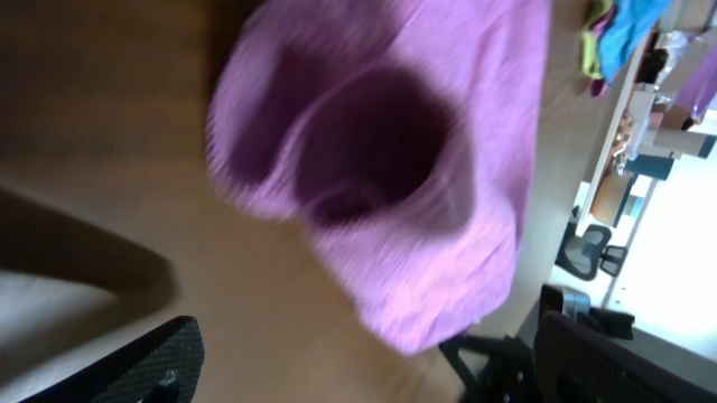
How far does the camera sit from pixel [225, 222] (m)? 0.108 metres.
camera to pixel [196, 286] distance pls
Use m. 0.107 metres.
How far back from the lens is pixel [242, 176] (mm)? 101 millimetres.
